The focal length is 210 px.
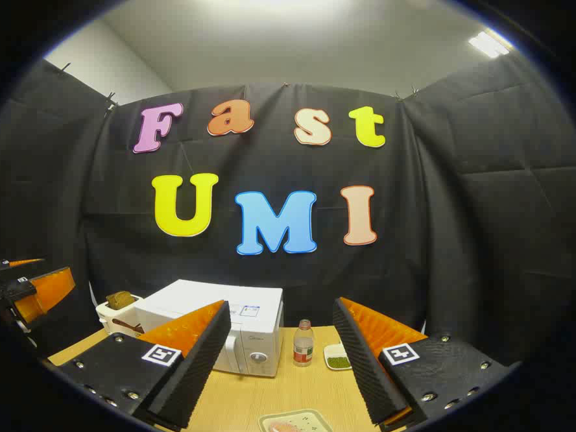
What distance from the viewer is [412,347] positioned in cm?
6.4

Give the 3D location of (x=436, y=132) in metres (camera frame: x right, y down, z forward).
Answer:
(0.729, -0.459, 0.745)

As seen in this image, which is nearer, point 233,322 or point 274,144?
point 233,322

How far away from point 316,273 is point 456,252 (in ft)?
2.117

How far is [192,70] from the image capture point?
1.567 m

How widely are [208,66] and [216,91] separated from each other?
51.07 inches

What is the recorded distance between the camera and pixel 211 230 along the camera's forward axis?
857 mm

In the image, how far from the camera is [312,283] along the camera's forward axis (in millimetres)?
876

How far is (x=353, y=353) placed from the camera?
89 millimetres

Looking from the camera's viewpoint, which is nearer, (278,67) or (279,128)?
(279,128)

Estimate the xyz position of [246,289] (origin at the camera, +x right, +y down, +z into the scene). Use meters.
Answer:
(-0.132, 0.270, 0.625)

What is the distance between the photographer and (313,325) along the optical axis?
0.855 metres

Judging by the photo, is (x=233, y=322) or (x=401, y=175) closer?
(x=233, y=322)

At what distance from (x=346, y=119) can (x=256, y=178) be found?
60.4 centimetres

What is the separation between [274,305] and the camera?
1.715 ft

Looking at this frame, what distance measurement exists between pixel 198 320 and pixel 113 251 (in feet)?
3.503

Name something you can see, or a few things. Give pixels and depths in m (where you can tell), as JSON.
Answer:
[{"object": "food", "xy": [287, 428]}, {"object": "microwave oven", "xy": [248, 333], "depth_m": 0.395}]

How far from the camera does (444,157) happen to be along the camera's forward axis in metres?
0.724
